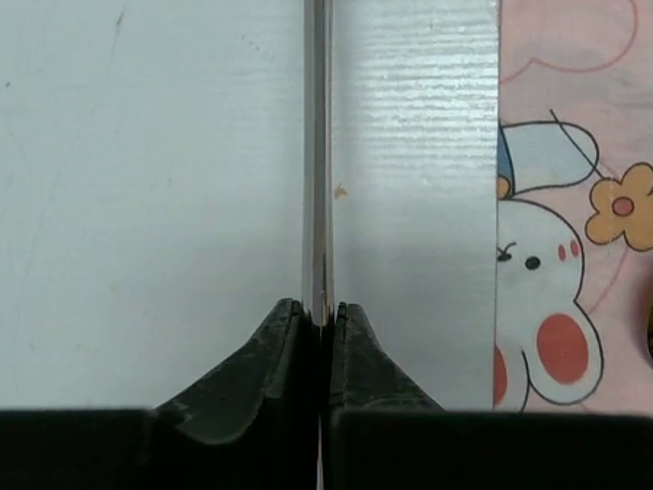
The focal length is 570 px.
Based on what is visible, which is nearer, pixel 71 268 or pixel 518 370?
pixel 518 370

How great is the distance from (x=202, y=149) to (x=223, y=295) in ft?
0.16

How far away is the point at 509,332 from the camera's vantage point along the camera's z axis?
18.0 centimetres

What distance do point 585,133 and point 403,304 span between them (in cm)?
7.7

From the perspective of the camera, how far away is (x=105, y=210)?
19.9 cm

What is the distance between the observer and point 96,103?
19.6 cm

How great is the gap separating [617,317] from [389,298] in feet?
0.23

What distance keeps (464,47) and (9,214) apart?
166 millimetres

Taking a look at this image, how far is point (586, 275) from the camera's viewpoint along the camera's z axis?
0.17m

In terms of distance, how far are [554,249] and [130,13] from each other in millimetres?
158

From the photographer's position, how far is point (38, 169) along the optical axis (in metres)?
0.20

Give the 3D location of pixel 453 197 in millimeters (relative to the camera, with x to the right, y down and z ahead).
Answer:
(40, -15, 179)

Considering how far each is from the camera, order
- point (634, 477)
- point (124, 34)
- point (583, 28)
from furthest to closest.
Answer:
point (124, 34)
point (583, 28)
point (634, 477)

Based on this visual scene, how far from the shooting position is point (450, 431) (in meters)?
0.03

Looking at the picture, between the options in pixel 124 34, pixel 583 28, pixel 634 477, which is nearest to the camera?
pixel 634 477

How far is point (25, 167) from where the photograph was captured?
203mm

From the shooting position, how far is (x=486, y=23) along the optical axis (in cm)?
17.2

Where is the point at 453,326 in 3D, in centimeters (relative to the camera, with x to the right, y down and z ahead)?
(4.1, 2.6, 18.2)

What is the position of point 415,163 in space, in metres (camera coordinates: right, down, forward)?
(0.028, -0.026, 0.180)

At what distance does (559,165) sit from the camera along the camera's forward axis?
0.566 feet

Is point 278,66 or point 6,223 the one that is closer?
point 278,66

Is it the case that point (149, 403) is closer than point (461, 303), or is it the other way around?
point (461, 303)

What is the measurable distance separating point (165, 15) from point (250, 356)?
0.438ft
